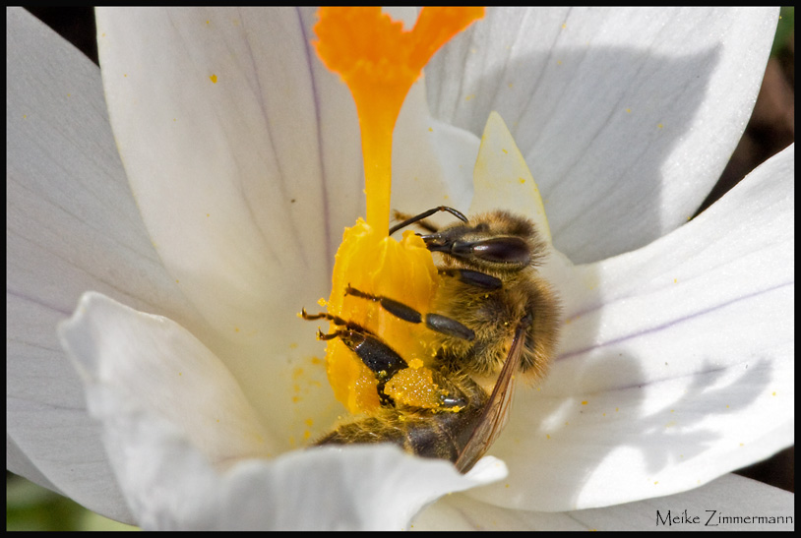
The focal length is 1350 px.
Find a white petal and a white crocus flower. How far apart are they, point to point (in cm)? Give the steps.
White petal: pixel (65, 257), depth: about 4.9 cm
White crocus flower: pixel (284, 221), depth: about 5.3 cm
Difference across the image: about 0.8 cm
Depth difference = 5.3 - 4.9 = 0.4 cm
Distance = sqrt(difference across the image^2 + depth difference^2) = sqrt(0.8^2 + 0.4^2) = 0.9 cm
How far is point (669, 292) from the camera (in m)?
0.051
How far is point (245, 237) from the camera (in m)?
0.052
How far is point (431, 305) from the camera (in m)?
0.048
